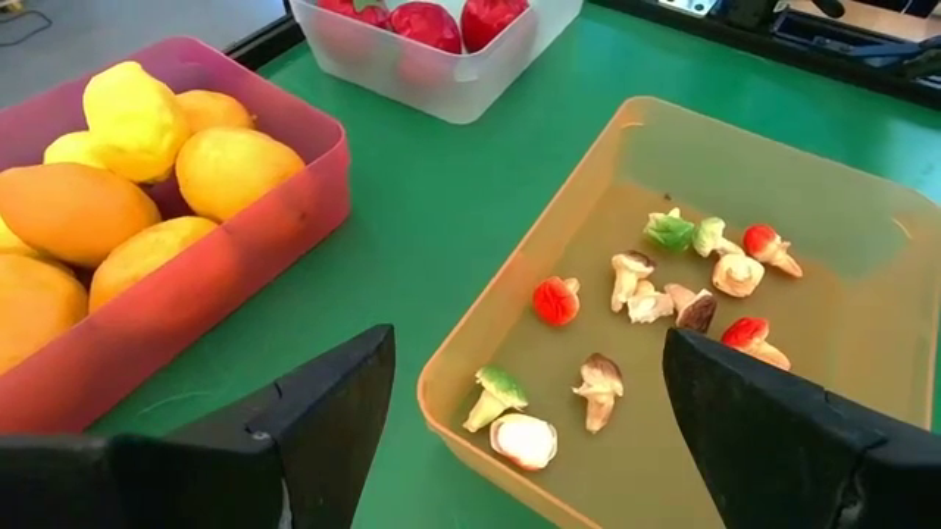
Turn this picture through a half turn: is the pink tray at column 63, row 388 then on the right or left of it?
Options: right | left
right

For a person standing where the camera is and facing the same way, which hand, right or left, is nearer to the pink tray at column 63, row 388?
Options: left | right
left

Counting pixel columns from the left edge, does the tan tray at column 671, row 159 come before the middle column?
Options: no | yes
no

